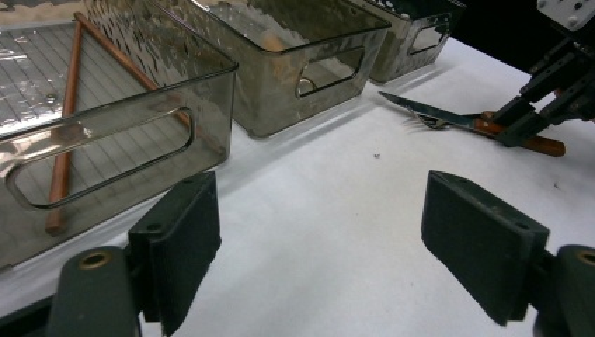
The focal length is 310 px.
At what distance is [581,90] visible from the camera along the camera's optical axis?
259 mm

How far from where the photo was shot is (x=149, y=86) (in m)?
0.26

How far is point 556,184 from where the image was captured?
0.950ft

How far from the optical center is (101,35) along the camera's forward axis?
300mm

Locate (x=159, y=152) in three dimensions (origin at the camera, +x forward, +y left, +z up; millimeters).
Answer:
(216, 98, 12)

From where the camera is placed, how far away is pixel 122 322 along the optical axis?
1.88 inches

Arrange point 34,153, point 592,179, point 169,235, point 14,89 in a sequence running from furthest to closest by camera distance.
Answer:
point 592,179 > point 14,89 > point 34,153 > point 169,235

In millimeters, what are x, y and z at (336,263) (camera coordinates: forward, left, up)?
(187, -24, -58)

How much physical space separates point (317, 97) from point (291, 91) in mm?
41

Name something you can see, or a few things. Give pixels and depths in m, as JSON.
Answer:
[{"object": "knife", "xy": [428, 111], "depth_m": 0.324}]

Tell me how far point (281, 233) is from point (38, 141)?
0.13 meters

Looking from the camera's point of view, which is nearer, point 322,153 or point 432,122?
point 322,153

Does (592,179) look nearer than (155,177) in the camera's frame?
No

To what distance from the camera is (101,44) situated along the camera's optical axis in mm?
294

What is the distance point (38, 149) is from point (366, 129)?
242 mm

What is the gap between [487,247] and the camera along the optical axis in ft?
0.24

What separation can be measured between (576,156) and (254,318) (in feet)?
1.26

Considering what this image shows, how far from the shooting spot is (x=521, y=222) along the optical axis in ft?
0.22
